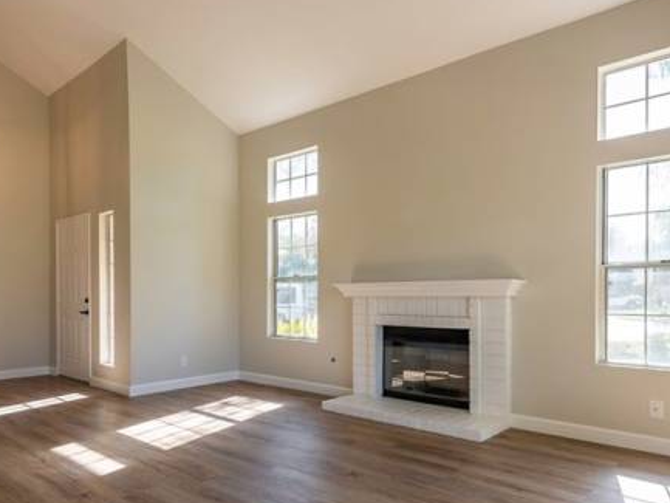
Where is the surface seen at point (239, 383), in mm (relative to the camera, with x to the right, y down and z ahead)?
(-1228, 1706, 6338)

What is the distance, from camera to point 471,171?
15.3 feet

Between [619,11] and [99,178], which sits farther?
[99,178]

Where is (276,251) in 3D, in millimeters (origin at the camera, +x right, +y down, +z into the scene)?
(-753, 31, 6482)

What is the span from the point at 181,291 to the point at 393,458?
11.8 feet

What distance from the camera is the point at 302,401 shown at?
17.3 ft

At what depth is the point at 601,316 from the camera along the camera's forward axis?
392 cm

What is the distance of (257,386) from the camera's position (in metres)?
6.17

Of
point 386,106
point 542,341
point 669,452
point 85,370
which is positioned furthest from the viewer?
point 85,370

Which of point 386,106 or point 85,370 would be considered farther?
point 85,370

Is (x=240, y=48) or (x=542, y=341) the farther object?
(x=240, y=48)

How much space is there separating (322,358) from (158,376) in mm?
1911

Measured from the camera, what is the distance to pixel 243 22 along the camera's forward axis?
5.06m

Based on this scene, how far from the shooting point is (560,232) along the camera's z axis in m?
4.10

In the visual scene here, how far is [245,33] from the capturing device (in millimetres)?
5198

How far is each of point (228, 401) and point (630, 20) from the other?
4.85 metres

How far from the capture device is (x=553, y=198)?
417 cm

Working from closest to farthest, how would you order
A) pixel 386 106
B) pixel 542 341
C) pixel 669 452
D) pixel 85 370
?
pixel 669 452 → pixel 542 341 → pixel 386 106 → pixel 85 370

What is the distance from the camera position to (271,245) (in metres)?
6.47

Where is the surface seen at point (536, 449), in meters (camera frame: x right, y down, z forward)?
(1.47, 1.47, 3.63)

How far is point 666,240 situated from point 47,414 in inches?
217

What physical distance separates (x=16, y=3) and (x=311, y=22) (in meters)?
3.40

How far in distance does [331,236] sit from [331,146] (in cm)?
101
